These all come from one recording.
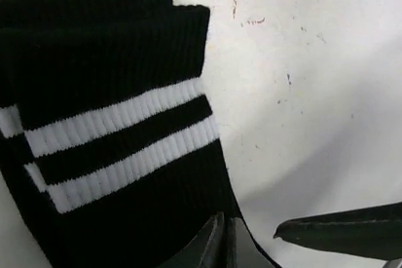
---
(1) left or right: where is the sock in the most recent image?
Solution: left
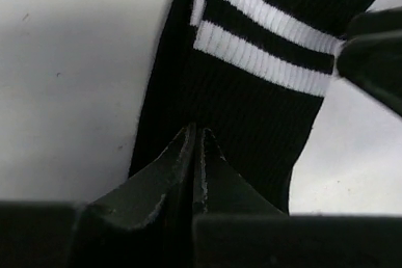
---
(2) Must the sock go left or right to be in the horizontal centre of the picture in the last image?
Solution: left
